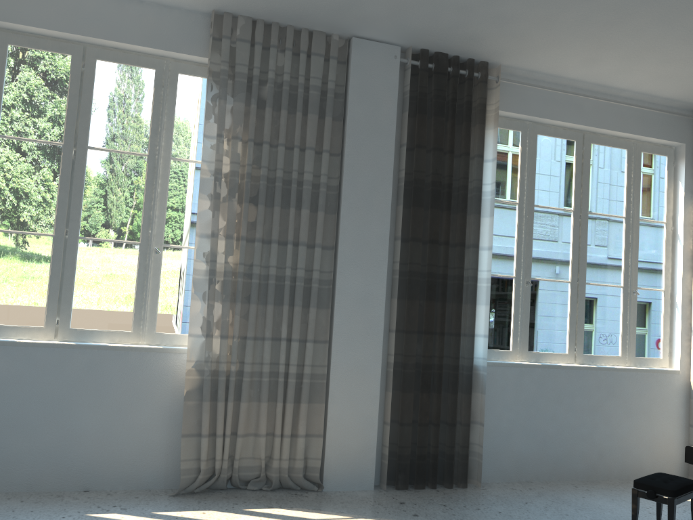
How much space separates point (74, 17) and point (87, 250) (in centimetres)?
153

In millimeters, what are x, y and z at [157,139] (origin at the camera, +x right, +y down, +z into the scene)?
(-1299, -877, 4122)

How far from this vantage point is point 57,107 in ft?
13.0

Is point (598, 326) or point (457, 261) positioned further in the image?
point (598, 326)

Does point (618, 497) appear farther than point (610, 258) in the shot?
No

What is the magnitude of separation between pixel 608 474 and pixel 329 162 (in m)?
3.40

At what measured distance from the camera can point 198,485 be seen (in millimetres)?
3850

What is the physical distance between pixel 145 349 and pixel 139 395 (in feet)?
0.98

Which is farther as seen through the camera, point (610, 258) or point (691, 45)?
point (610, 258)

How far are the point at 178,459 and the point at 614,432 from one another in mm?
3480

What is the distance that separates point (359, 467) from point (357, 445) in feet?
0.51

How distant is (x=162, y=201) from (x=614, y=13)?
320 centimetres

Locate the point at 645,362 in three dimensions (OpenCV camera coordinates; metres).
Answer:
(2.60, 0.82, 5.21)

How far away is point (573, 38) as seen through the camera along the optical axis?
4177mm

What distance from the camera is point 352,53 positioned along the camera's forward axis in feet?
14.2

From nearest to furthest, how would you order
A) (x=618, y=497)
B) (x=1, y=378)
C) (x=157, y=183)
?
1. (x=1, y=378)
2. (x=157, y=183)
3. (x=618, y=497)

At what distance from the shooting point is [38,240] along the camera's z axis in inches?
153

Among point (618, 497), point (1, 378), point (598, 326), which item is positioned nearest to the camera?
point (1, 378)

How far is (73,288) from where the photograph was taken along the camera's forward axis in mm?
3923

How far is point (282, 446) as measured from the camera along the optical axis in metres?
4.04

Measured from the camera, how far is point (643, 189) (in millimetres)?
5309

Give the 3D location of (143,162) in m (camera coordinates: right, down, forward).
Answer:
(-1.38, -0.72, 4.10)

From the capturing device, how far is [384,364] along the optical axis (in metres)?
4.41
